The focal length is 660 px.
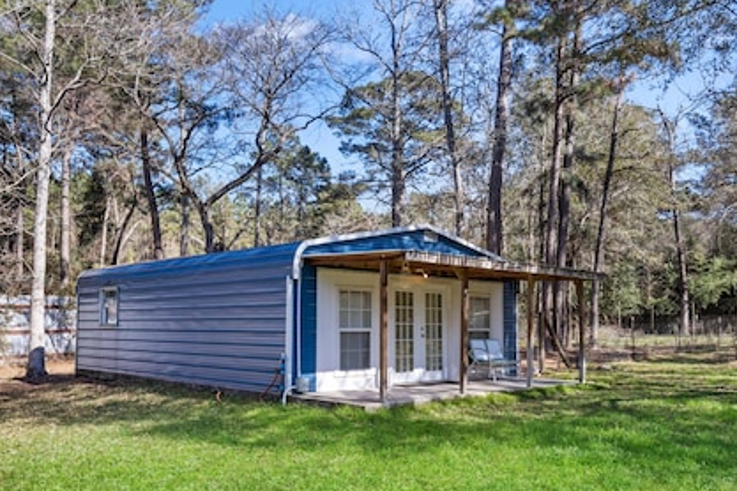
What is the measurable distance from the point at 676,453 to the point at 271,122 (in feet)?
45.9

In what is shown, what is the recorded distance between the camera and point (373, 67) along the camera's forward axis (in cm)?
1908

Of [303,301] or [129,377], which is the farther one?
[129,377]

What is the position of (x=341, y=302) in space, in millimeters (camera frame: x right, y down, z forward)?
(-388, 845, 9610)

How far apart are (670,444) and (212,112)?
52.2ft

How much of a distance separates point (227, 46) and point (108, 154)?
6.16 metres

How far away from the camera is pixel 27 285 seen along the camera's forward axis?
16.6m

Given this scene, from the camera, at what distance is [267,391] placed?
9.04 metres

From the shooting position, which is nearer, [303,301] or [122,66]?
[303,301]

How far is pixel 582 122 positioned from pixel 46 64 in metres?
16.1

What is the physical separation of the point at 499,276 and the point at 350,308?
2.70 m

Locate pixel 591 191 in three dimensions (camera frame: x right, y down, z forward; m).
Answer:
(8.21, -1.96, 24.70)

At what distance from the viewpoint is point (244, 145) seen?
62.1ft

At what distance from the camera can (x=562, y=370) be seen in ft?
45.2

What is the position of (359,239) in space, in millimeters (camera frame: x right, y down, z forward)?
(-127, -78, 9431)

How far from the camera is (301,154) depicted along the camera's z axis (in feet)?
81.8

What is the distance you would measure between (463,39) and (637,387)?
1095 cm

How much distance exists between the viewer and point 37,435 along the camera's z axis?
7.03 meters

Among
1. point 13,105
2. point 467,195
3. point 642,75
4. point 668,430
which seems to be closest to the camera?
point 668,430

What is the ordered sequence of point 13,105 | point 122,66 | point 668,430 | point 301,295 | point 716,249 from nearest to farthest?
point 668,430, point 301,295, point 122,66, point 13,105, point 716,249

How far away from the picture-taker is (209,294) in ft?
34.0

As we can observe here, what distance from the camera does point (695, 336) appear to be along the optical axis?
23.6m
